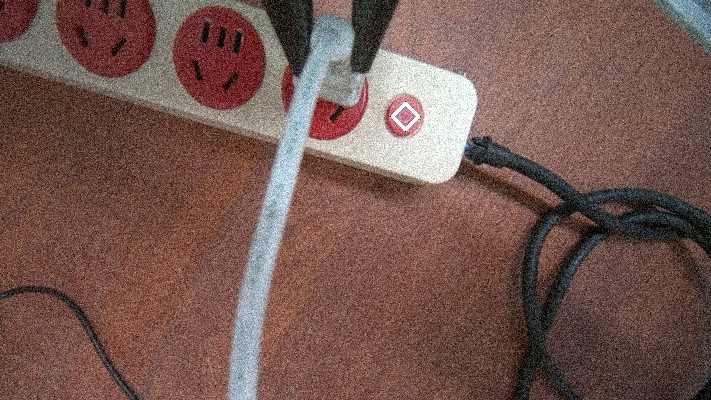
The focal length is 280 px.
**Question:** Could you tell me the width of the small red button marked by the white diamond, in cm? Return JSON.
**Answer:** {"result_cm": 1.6}

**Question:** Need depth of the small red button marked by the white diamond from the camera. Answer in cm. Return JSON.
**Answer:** {"result_cm": 11.7}

